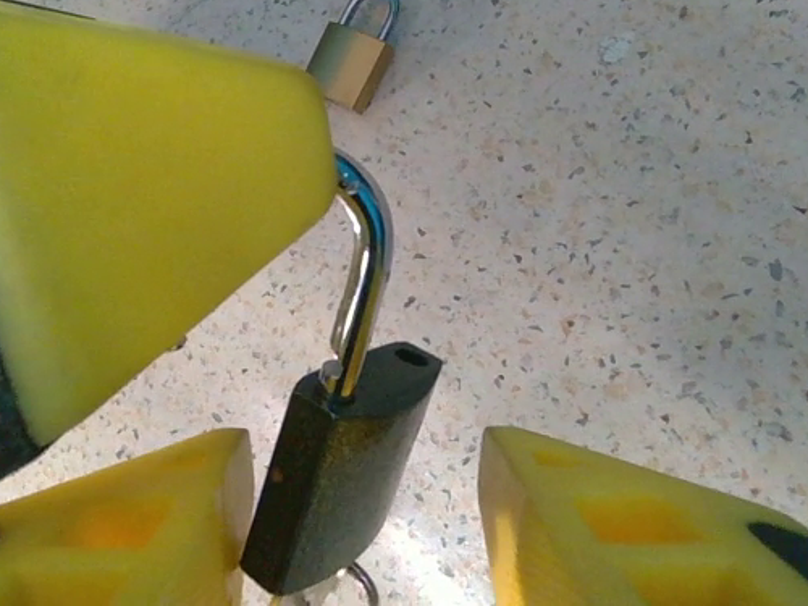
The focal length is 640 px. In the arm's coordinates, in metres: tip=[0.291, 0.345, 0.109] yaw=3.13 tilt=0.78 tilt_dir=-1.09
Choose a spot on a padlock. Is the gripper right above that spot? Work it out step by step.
Padlock: pixel (356, 412)
Going straight down, the gripper lands at: (365, 459)
Gap right in the image ~ 0.006 m
Gap up in the image ~ 0.008 m
Image right, in the arm's axes = (cos(yaw), sin(yaw)) = (cos(3.13), sin(3.13)) = (-1.000, 0.012)
Image up, in the arm's axes = (-sin(yaw), cos(yaw)) = (-0.012, -1.000)
Move = gap right * image right + gap up * image up = 0.006 * (-1.000, 0.012) + 0.008 * (-0.012, -1.000) = (-0.006, -0.008) m
New position = tip + move = (0.291, 0.345) + (-0.006, -0.008) = (0.285, 0.337) m
Length of the move = sqrt((-0.006)**2 + (-0.008)**2) = 0.010 m
Lined up (within 0.02 m)? 0.010 < 0.02, so yes
